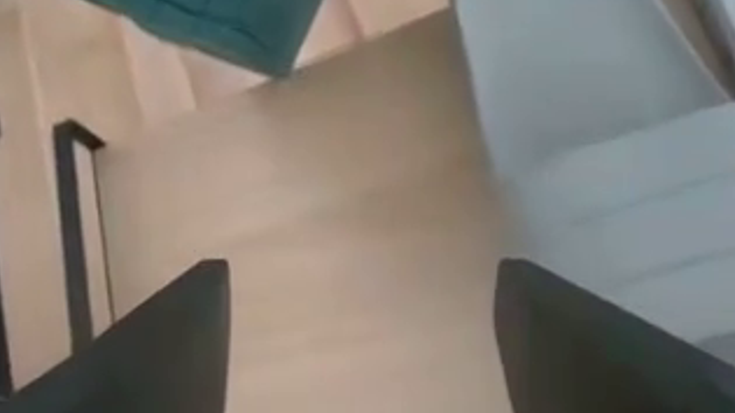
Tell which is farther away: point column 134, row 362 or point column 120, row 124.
point column 120, row 124
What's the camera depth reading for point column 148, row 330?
8.1cm
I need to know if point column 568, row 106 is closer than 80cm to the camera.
yes
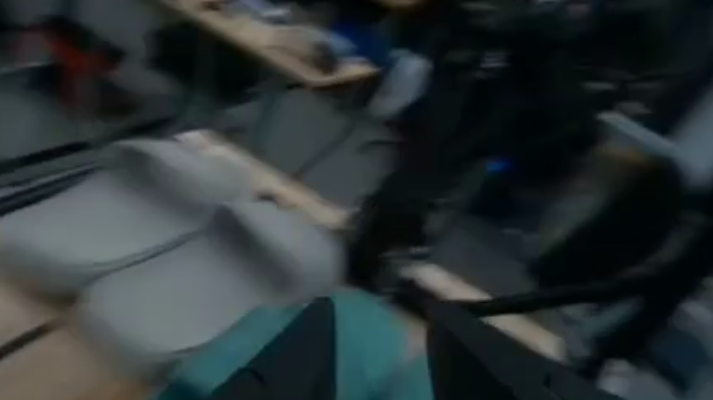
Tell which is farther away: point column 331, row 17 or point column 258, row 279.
point column 331, row 17
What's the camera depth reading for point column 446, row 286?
91.2cm
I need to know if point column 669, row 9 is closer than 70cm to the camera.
yes
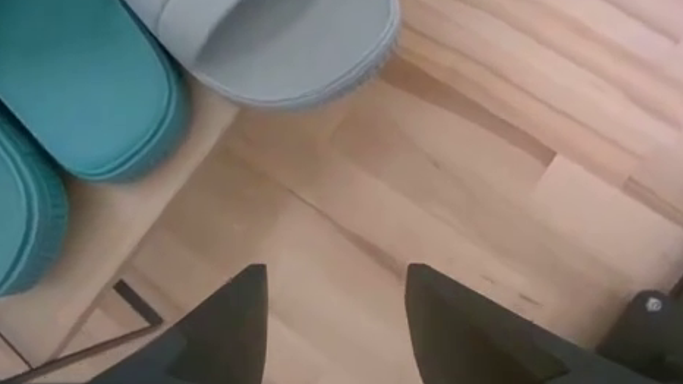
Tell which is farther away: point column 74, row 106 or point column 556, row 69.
point column 556, row 69
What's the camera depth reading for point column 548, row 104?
38.0cm
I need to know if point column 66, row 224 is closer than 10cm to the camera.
no
